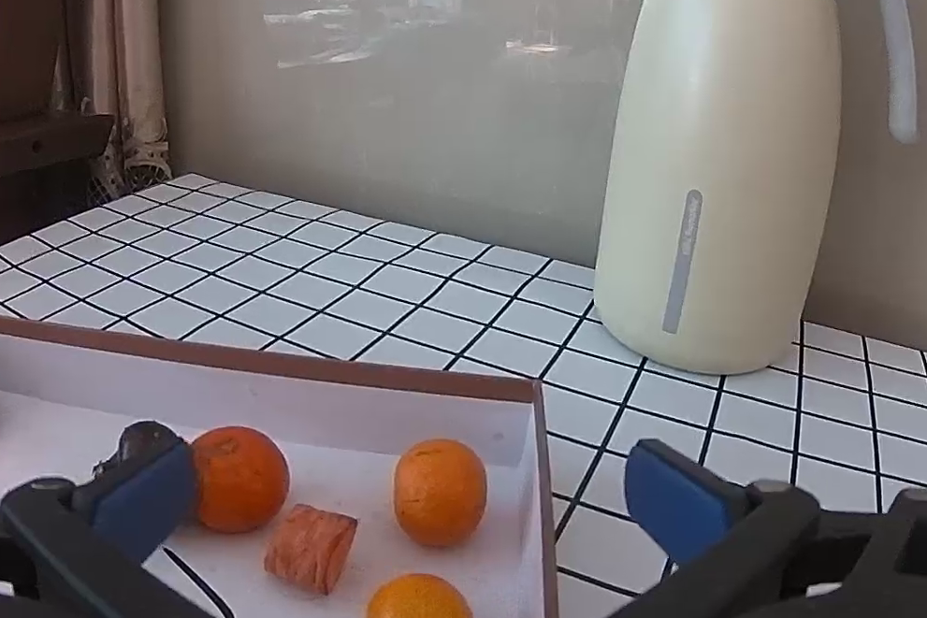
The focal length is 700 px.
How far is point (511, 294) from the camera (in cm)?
45.5
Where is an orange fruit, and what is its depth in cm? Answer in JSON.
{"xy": [437, 479], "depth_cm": 23.9}
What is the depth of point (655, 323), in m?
0.367
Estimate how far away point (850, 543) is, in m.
0.075
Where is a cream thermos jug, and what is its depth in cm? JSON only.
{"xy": [728, 116], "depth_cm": 31.5}
